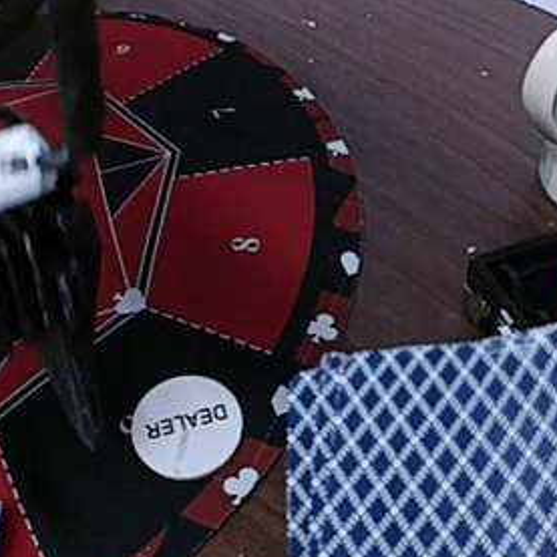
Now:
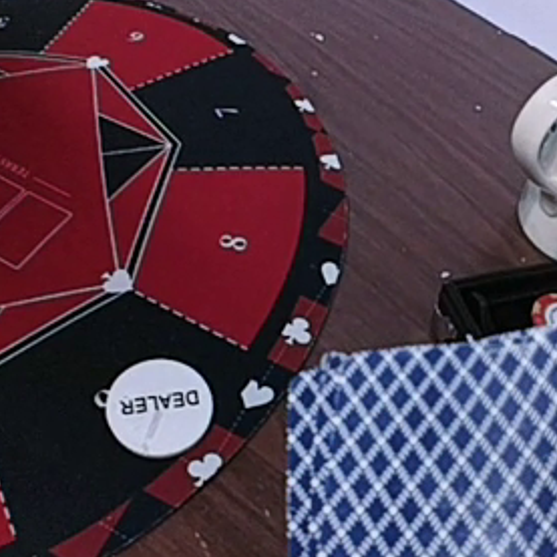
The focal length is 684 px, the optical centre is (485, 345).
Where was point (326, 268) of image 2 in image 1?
[346, 258]
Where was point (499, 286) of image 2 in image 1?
[529, 255]
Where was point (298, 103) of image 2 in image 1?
[297, 93]
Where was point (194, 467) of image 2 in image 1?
[229, 485]
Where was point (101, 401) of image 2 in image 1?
[126, 427]
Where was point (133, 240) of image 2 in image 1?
[141, 256]
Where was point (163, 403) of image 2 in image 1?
[190, 421]
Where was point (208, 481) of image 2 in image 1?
[245, 498]
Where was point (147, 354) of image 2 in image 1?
[169, 373]
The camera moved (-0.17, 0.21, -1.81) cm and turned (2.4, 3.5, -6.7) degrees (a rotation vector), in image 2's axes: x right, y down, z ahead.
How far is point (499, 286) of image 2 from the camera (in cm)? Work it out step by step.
Same point in image 1: (529, 255)
Lens distortion: small
With the camera's turn undone = (529, 255) rotated by (-2.4, -3.5, 6.7) degrees = (496, 287)
Shift in x = 496 - 499 = -3 px, too small to triangulate
Estimated depth ≈ 33.8 cm
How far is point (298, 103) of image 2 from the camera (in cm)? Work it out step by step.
Same point in image 1: (297, 93)
Lens distortion: too large to triangulate
Estimated depth ≈ 42.1 cm
